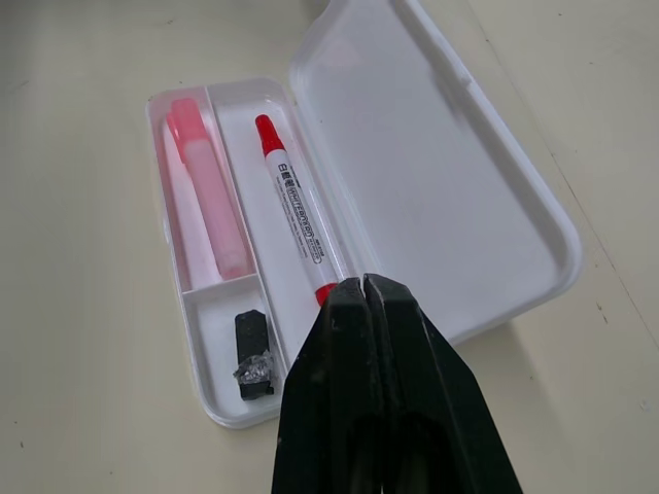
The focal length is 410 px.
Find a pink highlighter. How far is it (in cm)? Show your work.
Pixel: (186, 128)
Edges: (196, 192), (224, 182)
Size in pixels = sqrt((224 - 196)^2 + (192 - 182)^2) = 30 px
Real size: about 1.7 cm
Distance = focal length * real size / size in pixels = 410 * 1.7 / 30 = 23.2 cm
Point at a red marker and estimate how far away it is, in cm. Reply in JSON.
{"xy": [310, 242], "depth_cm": 21.8}
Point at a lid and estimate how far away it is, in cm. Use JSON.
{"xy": [440, 203], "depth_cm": 18.0}
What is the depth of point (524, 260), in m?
0.15
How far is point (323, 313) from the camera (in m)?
0.08
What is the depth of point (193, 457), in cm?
17.7
